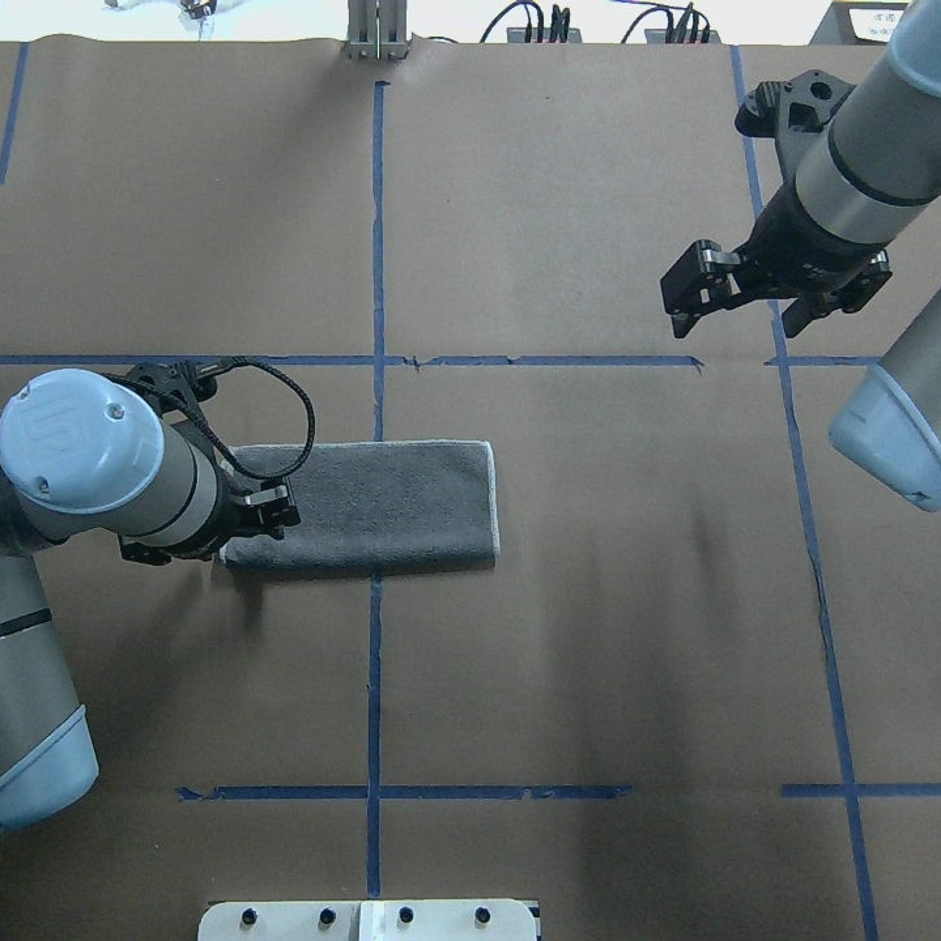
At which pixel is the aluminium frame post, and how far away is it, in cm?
(377, 29), 99.1 cm
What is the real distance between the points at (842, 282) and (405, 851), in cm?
53.7
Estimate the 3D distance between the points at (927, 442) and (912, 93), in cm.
17.5
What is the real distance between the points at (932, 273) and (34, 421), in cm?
88.7
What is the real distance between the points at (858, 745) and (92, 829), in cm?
63.9
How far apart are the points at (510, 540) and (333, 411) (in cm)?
21.1
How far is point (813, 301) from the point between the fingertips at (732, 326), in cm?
7.7
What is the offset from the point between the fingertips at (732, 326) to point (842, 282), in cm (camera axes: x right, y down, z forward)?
2.6, -0.8, -12.8
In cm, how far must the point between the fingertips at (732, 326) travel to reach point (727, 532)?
21.0
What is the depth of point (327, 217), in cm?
95.8
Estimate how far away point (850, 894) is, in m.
0.73
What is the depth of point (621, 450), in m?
0.86
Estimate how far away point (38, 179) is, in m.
0.97
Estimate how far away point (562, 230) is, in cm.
95.2
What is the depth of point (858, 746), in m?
0.77
